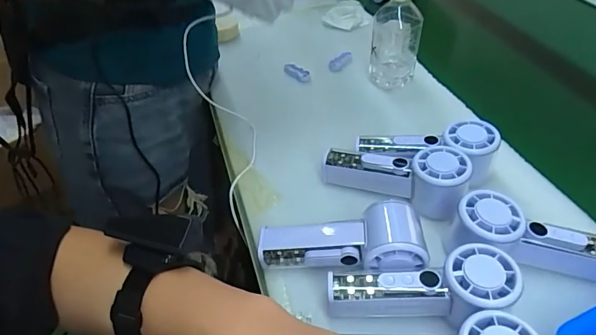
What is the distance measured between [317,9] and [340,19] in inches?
2.51

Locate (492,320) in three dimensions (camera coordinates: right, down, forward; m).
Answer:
(0.143, 0.112, 0.308)

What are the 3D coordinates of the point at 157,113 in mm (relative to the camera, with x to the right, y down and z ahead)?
(-184, -71, 552)

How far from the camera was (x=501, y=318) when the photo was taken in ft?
1.01

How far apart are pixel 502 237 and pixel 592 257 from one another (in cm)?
8.6

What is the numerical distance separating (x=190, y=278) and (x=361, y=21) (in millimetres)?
612

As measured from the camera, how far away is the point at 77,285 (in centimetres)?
32.5

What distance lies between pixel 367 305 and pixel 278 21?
0.59m

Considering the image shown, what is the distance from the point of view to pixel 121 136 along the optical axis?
0.54 metres

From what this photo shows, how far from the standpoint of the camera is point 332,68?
682mm

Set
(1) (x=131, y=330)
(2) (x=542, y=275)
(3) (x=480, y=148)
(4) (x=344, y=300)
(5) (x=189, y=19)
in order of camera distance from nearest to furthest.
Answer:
1. (1) (x=131, y=330)
2. (4) (x=344, y=300)
3. (2) (x=542, y=275)
4. (3) (x=480, y=148)
5. (5) (x=189, y=19)

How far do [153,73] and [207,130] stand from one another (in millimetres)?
211

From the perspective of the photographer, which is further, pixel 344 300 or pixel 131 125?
pixel 131 125

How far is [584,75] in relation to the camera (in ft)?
2.77

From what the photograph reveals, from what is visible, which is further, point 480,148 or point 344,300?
point 480,148

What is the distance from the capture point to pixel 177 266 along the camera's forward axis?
333mm

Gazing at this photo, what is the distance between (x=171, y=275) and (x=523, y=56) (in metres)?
0.90

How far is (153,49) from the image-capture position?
0.52m

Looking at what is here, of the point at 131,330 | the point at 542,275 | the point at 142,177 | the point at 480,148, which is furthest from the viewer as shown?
the point at 142,177

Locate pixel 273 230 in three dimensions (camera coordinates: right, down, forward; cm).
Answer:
(-2.4, 6.2, 41.1)

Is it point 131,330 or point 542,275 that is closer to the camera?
point 131,330

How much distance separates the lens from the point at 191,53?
1.851 ft

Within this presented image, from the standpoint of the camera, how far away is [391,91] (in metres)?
0.63
